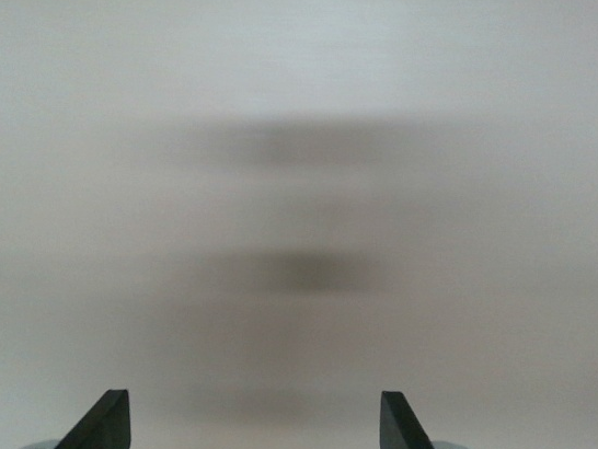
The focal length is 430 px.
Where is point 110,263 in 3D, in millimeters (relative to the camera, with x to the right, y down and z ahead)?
(-155, 32, 340)

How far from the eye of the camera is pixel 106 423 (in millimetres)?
127

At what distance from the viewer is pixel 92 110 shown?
0.989 feet

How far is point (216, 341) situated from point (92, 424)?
0.791 ft

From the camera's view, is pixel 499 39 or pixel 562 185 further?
pixel 562 185

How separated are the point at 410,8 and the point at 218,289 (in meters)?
0.241

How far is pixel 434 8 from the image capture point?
26.8cm

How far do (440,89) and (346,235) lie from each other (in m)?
0.118

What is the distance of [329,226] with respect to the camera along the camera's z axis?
318 mm

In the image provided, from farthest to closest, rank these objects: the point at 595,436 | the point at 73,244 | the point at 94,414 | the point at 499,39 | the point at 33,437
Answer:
the point at 33,437 → the point at 595,436 → the point at 73,244 → the point at 499,39 → the point at 94,414

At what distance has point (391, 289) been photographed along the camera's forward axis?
1.089 feet

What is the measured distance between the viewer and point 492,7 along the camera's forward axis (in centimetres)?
26.7

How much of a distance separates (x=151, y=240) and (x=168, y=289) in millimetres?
44

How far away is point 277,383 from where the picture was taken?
36.8 cm

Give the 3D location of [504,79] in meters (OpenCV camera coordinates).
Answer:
(0.132, -0.093, 0.279)

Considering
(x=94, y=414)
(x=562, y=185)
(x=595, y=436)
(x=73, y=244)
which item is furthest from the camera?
(x=595, y=436)

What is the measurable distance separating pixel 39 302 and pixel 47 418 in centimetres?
13.4

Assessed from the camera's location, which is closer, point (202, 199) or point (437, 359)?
point (202, 199)

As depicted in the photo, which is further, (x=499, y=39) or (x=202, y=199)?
(x=202, y=199)

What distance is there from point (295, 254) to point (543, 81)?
0.664 ft

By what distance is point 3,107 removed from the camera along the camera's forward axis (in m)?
0.305

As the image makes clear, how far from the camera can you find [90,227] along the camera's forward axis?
1.085ft

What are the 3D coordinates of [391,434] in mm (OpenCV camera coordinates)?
(29, 66, 131)
